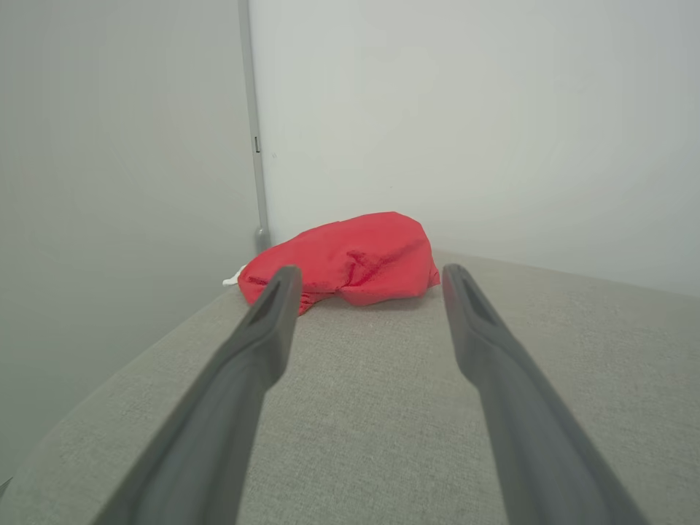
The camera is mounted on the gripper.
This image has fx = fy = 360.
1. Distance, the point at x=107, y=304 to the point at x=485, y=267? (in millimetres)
594 millimetres
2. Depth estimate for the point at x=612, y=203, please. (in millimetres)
594 millimetres
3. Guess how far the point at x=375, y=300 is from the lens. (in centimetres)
38.6 centimetres
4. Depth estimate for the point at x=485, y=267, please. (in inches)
19.4 inches
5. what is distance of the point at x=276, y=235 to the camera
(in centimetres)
96.4 centimetres
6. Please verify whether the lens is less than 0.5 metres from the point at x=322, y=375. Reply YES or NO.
YES
